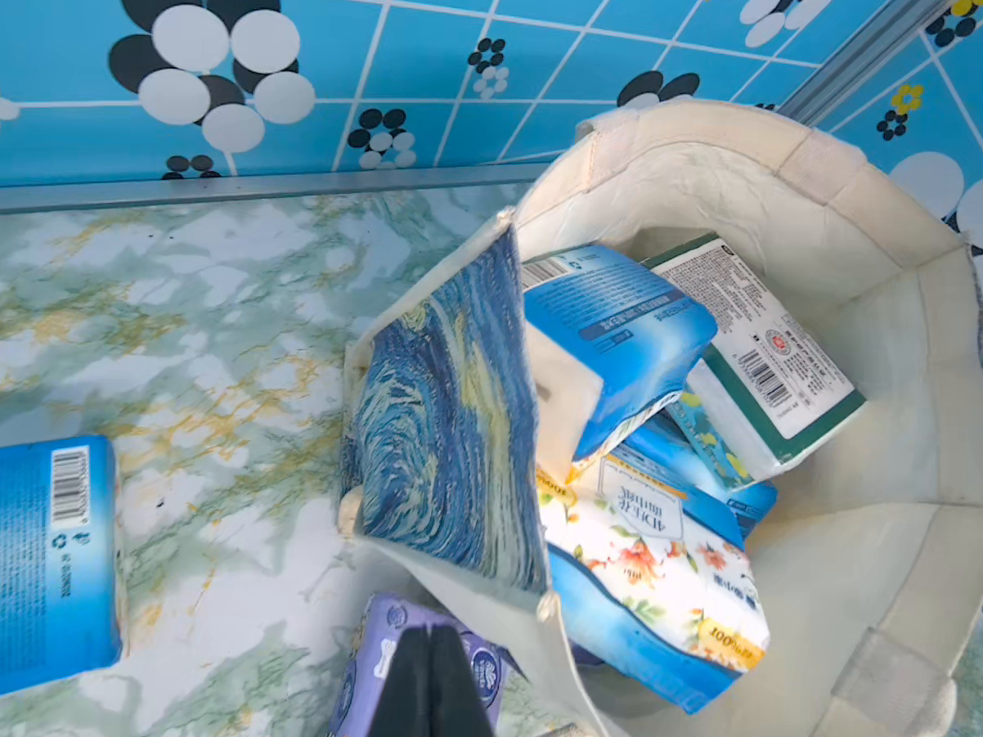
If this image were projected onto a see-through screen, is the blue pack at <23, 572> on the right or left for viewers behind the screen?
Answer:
right
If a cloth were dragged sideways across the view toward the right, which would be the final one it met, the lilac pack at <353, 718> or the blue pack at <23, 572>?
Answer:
the lilac pack
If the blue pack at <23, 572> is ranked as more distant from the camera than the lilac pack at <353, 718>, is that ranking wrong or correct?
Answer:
correct
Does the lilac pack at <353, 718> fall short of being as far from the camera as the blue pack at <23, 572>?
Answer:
yes
